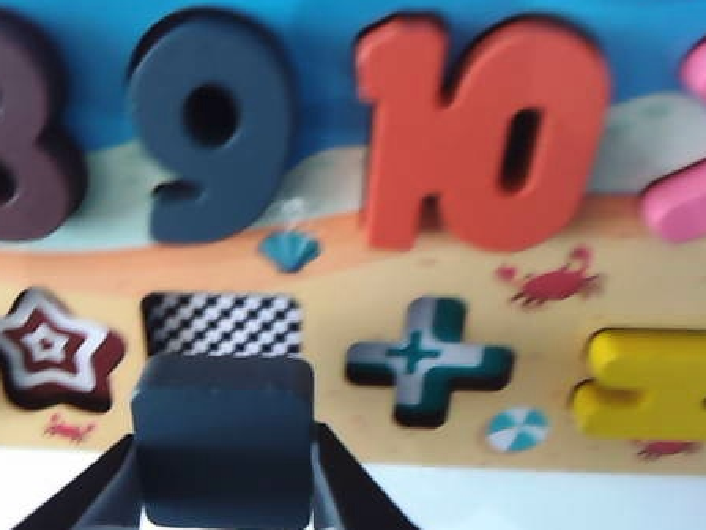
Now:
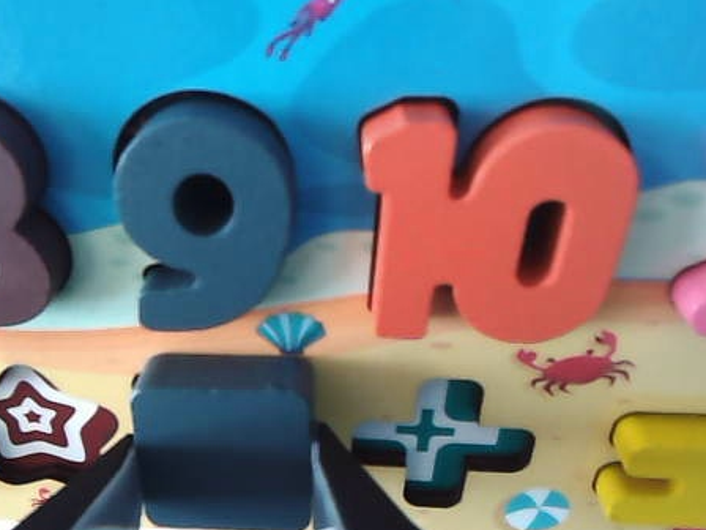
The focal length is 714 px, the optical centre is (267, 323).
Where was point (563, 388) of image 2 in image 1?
[541, 304]
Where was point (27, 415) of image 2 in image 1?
[41, 342]
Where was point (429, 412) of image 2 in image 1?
[417, 334]
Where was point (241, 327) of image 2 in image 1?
[244, 244]
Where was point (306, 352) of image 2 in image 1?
[304, 273]
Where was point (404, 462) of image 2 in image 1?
[393, 385]
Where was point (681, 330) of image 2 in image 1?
[649, 243]
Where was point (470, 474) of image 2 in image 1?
[455, 394]
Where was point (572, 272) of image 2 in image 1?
[549, 180]
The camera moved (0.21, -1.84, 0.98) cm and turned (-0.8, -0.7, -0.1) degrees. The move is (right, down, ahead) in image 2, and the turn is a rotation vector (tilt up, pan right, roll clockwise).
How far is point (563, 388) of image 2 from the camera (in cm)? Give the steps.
Same point in image 1: (541, 304)
Lens distortion: small
Without the rotation = (541, 304) rotated by (0.8, 0.7, 0.1) degrees = (551, 294)
Parallax in y = 294 − 388 = -94 px
Pixels from centre = 294 − 323 = -29 px
Depth = (focal length × move down − pixels from centre × move ahead) ÷ parallax = (714 × (-1.84) − (-29) × 0.98) ÷ (-94) = (-1313.76 − (-28.42)) ÷ (-94) = -1285.34 ÷ (-94) = 13.7 cm
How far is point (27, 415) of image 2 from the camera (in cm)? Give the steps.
Same point in image 1: (41, 342)
Lens distortion: small
Without the rotation = (41, 342) rotated by (0.8, 0.7, 0.1) degrees = (51, 332)
Parallax in y = 332 − 415 = -83 px
Pixels from centre = 332 − 323 = 9 px
Depth = (focal length × move down − pixels from centre × move ahead) ÷ parallax = (714 × (-1.84) − 9 × 0.98) ÷ (-83) = (-1313.76 − 8.82) ÷ (-83) = -1322.58 ÷ (-83) = 15.9 cm
